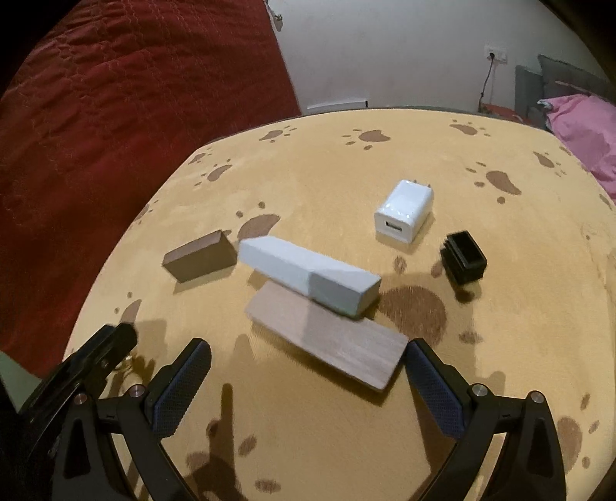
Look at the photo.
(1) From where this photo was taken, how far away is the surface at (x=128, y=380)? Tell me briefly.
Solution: Estimated at 13.9 cm.
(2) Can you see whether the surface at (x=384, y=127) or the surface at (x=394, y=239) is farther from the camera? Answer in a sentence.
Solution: The farther one is the surface at (x=384, y=127).
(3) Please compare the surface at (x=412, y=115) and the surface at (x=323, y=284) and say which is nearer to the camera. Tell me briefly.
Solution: The surface at (x=323, y=284).
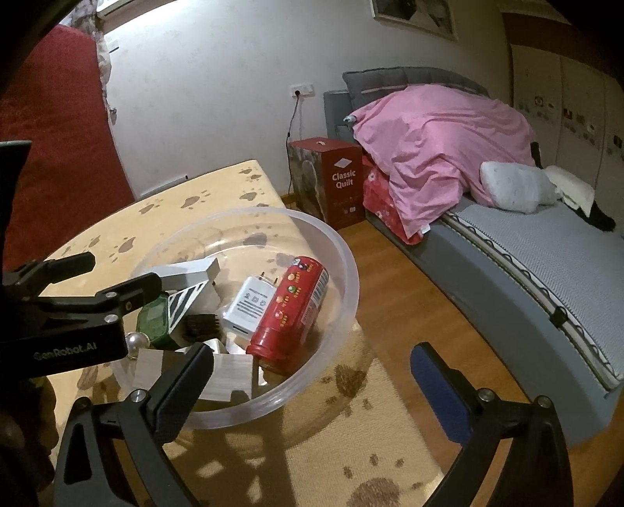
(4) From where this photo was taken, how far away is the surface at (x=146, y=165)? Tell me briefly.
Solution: Estimated at 128.2 cm.
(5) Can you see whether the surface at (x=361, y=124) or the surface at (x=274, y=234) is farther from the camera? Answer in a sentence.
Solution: The farther one is the surface at (x=361, y=124).
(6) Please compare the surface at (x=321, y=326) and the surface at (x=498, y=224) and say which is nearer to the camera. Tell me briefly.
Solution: The surface at (x=321, y=326).
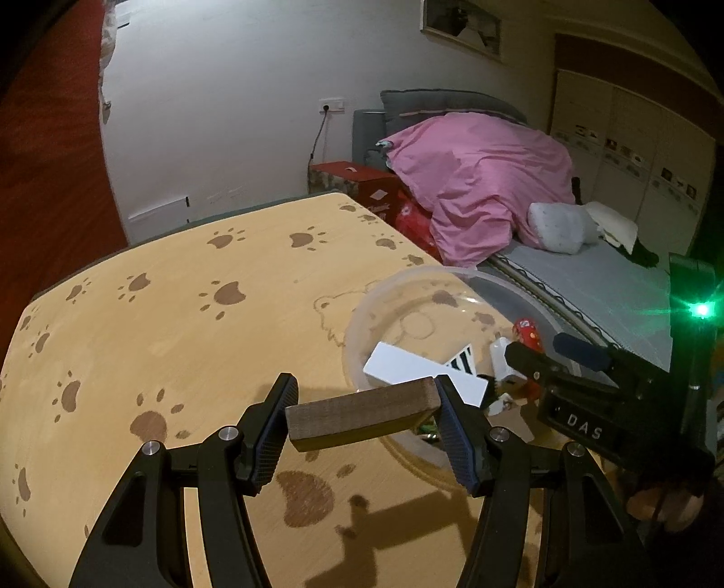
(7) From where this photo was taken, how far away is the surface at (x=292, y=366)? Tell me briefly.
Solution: Estimated at 23.8 cm.
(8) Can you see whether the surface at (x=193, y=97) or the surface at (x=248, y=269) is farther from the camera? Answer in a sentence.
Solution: The farther one is the surface at (x=193, y=97).
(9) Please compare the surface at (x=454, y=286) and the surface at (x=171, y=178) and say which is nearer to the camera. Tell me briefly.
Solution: The surface at (x=454, y=286).
